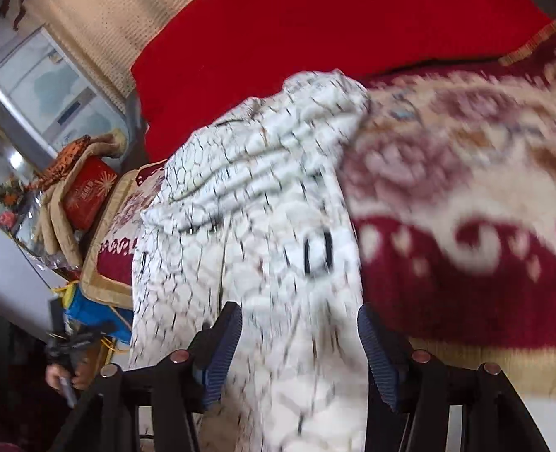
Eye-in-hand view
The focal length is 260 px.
**Question:** How far is the spot at (406, 268) from where the picture was taken (cm)? A rough figure will do. Number only.
**Answer:** 18

**Question:** How far is the spot at (434, 365) from where the picture was taken (cm)? A rough figure will do. Number only.
**Answer:** 6

**Question:** How far is the spot at (273, 273) from where the picture was taken (cm)? A rough figure will do. Number only.
**Answer:** 23

**Question:** How far is the spot at (306, 265) from where the picture was taken (cm)? A rough figure will do. Number only.
**Answer:** 21

**Question:** How far is the spot at (456, 131) from where the picture was taken (cm)? A rough figure will do. Number only.
**Answer:** 22

**Question:** How far is the spot at (136, 188) from where the picture was taken (cm)? A rough figure will do. Number only.
**Answer:** 90

